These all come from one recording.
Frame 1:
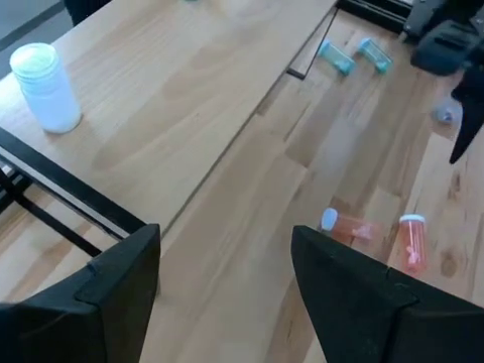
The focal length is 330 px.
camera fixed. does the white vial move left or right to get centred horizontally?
right
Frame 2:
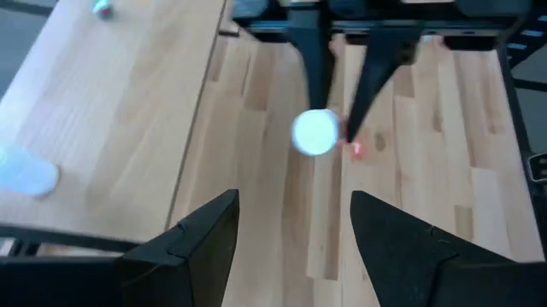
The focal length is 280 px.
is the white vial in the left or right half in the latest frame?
left
